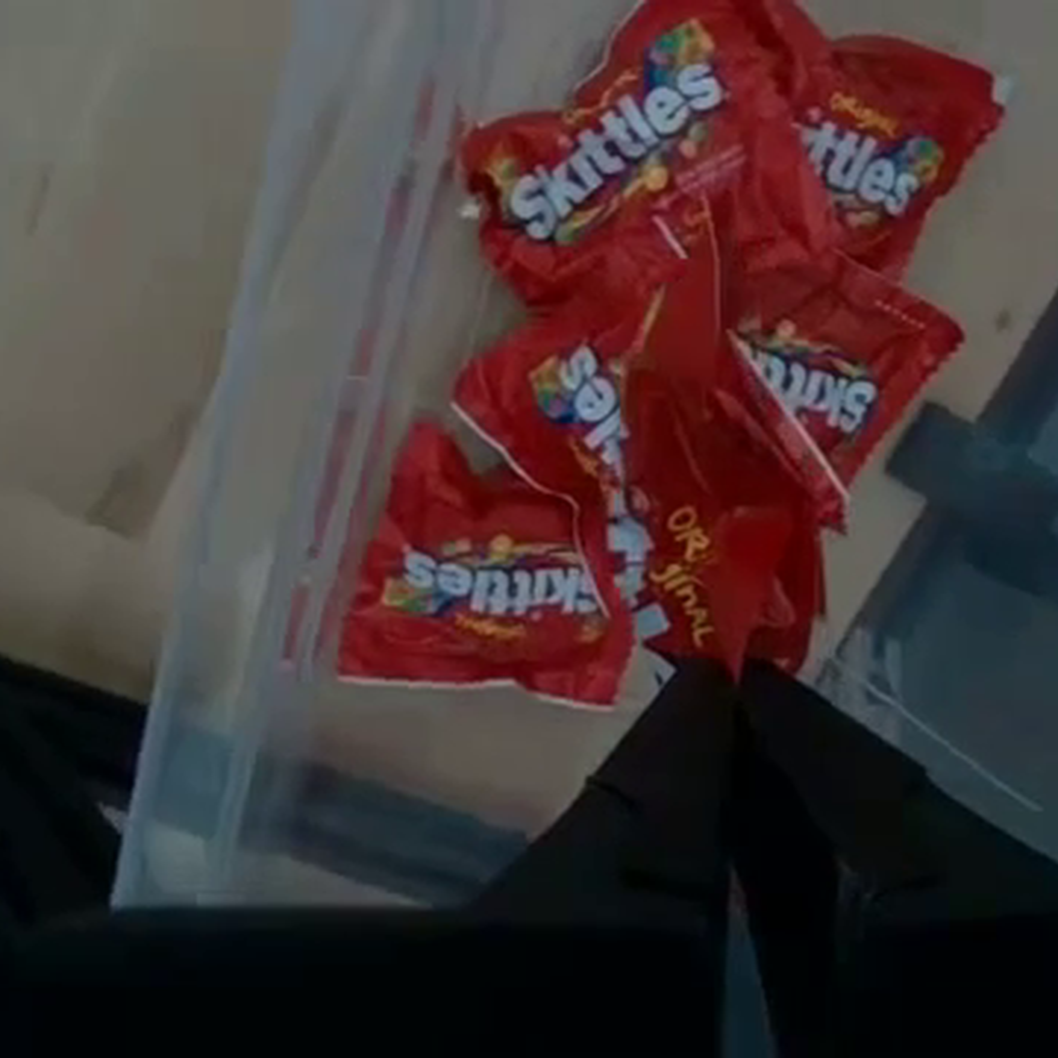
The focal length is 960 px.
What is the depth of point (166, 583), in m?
0.249
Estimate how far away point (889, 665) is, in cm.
30.9
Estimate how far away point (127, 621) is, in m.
0.250
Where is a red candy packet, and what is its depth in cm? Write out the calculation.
Location: (668, 133)
Edges: (475, 190), (788, 112)
Size in pixels = sqrt((788 - 475)^2 + (190 - 112)^2) = 323 px
True size ≈ 7.6 cm
Distance = focal length * true size / size in pixels = 960 * 7.6 / 323 = 22.6 cm
